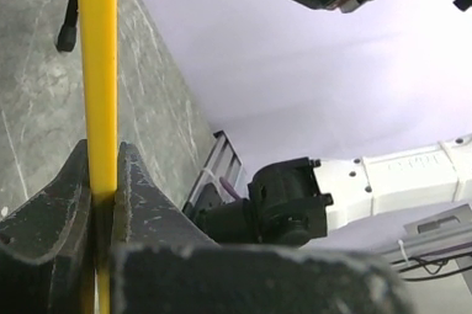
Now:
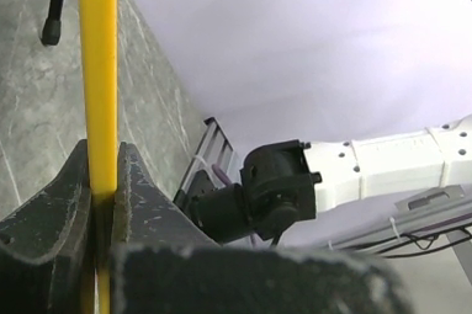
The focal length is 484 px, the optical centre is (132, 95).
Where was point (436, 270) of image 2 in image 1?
[445, 295]
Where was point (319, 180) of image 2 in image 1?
[330, 202]
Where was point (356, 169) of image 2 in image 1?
[368, 189]
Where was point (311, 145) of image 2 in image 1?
[321, 163]
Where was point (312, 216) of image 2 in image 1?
[323, 234]
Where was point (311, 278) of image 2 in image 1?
on the gripper
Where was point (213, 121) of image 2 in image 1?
[223, 134]
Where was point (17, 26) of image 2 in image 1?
[33, 31]
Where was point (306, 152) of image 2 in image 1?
[316, 170]
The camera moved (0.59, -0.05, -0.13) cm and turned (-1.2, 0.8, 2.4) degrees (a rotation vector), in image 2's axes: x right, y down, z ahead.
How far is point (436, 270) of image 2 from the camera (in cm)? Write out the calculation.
In image 1: (445, 295)
Lens distortion: too large to triangulate
Depth by eye ≈ 77.2 cm
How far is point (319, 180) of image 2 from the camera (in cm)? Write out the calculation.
In image 1: (330, 202)
Lens distortion: small
With the camera's turn undone = (330, 202) rotated by (1.2, -0.8, -2.4) degrees = (325, 183)
Parallax in x = 325 - 319 = 6 px, too small to triangulate
Depth by eye ≈ 49.6 cm
